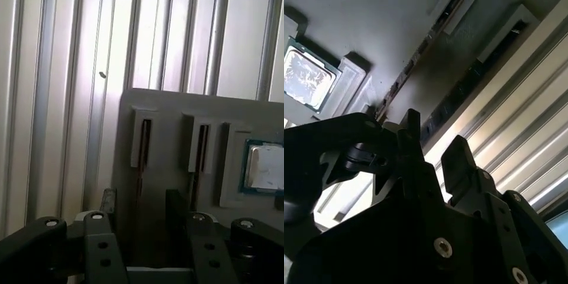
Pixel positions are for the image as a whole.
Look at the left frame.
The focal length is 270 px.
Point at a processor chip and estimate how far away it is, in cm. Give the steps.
Pixel: (270, 167)
Opposite edges: (266, 193), (271, 142)
Size in pixels = sqrt((271 - 266)^2 + (193 - 142)^2) = 51 px
Actual size: about 3.5 cm
Distance = focal length * actual size / size in pixels = 270 * 3.5 / 51 = 18.5 cm
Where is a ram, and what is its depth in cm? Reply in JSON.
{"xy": [143, 146], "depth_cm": 17.1}
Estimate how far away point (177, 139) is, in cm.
18.6
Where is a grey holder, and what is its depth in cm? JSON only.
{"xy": [176, 104], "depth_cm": 18.4}
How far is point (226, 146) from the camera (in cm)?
18.2
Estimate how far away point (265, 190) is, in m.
0.183
